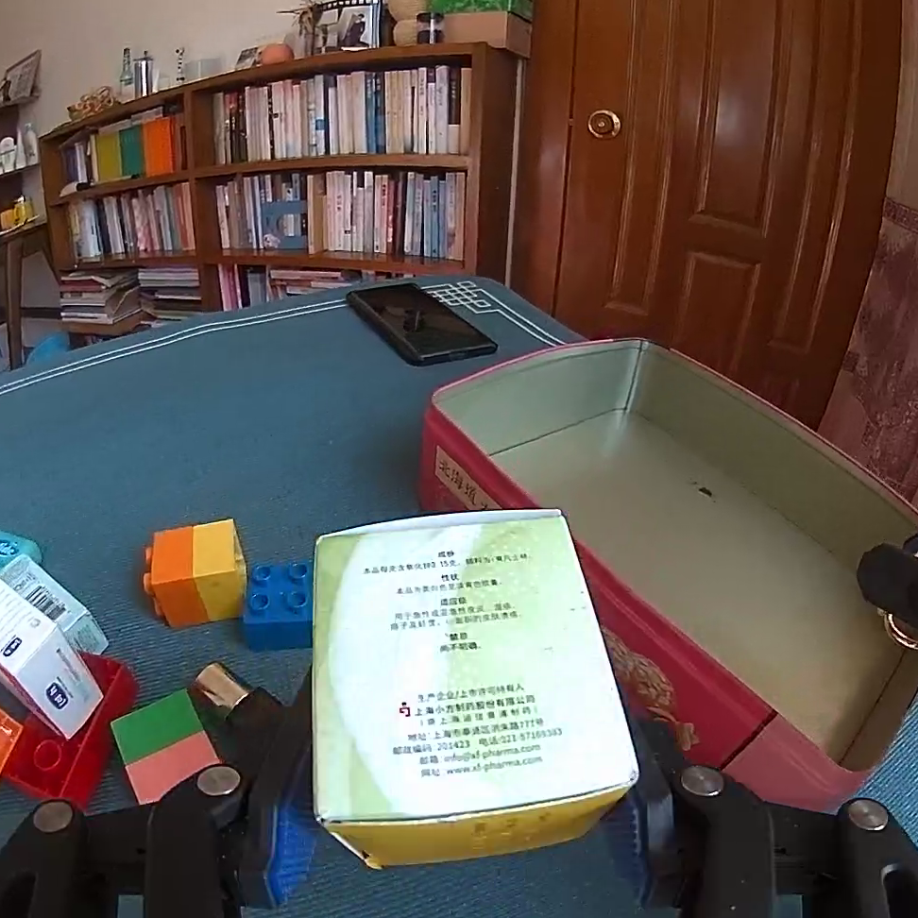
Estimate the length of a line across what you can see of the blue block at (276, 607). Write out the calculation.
True size ~ 3.7 cm
Endpoints: (276, 563), (276, 650)
Size in pixels = 650 - 563 = 87 px
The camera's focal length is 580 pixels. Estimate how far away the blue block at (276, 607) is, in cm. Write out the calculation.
Depth = focal length * true size / size in pixels = 580 * 3.7 / 87 = 24.7 cm
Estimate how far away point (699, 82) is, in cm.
89.5
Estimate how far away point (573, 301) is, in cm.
132.5
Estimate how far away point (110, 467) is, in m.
0.319
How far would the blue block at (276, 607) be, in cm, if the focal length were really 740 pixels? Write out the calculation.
Depth = focal length * true size / size in pixels = 740 * 3.7 / 87 = 31.5 cm
